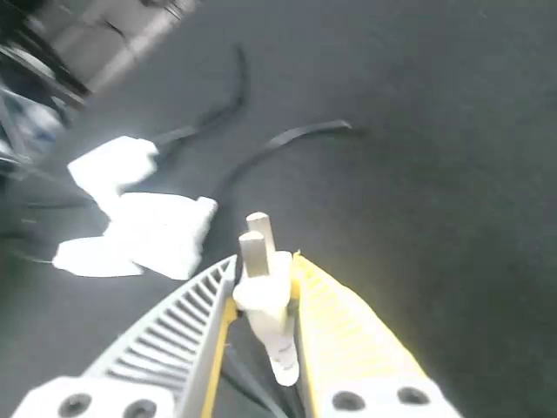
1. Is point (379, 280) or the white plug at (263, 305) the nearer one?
The nearer one is the white plug at (263, 305).
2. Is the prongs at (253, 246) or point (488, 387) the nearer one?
The nearer one is the prongs at (253, 246).
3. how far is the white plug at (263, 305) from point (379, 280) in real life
roughly 17.1 centimetres
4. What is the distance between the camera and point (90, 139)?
Approximately 34.6 centimetres.
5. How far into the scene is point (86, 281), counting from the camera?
Roughly 31.4 centimetres.
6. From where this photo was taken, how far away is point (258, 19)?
Depth: 33.5 centimetres.
